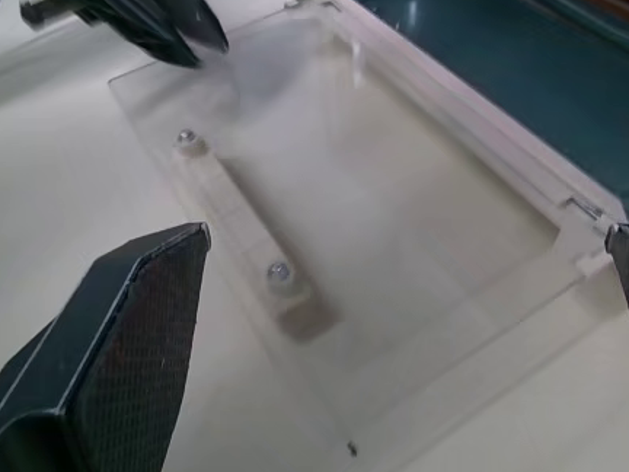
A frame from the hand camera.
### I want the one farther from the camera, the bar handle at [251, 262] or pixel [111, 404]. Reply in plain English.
Of the pair the bar handle at [251, 262] and pixel [111, 404], the one farther out is the bar handle at [251, 262].

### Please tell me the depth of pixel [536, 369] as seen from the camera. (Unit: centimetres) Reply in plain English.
Relative to the camera, pixel [536, 369] sits at a depth of 24.0 centimetres.

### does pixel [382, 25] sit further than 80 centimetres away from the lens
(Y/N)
N

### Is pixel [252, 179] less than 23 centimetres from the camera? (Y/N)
N

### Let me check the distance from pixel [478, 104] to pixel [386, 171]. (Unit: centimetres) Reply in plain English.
Taking depth into account, pixel [478, 104] and pixel [386, 171] are 6.1 centimetres apart.

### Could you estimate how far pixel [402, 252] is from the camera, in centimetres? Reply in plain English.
The z-distance from the camera to pixel [402, 252] is 28.4 centimetres.

